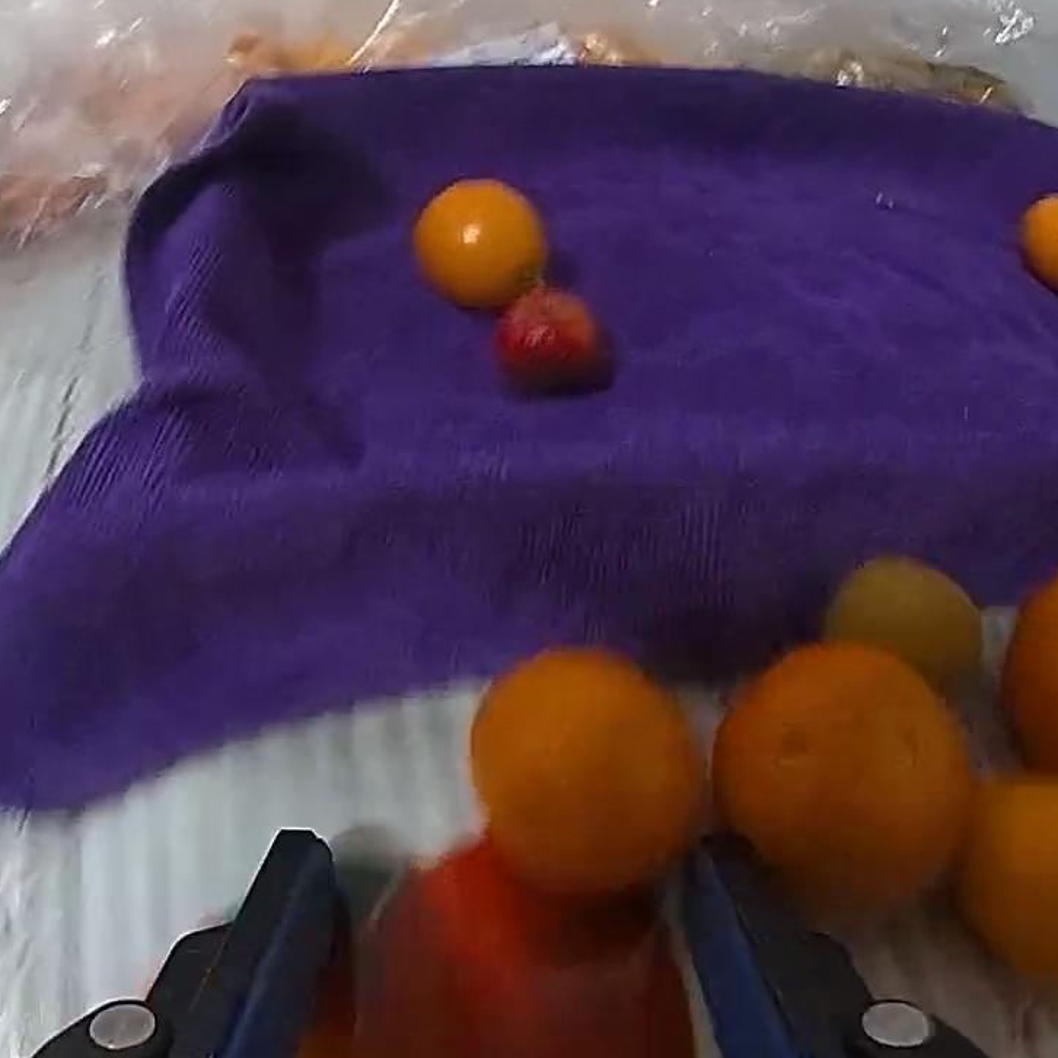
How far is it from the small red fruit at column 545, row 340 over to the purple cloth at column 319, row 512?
7.8 cm

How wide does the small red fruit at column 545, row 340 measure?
2.3 cm

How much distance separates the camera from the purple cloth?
12.5 cm

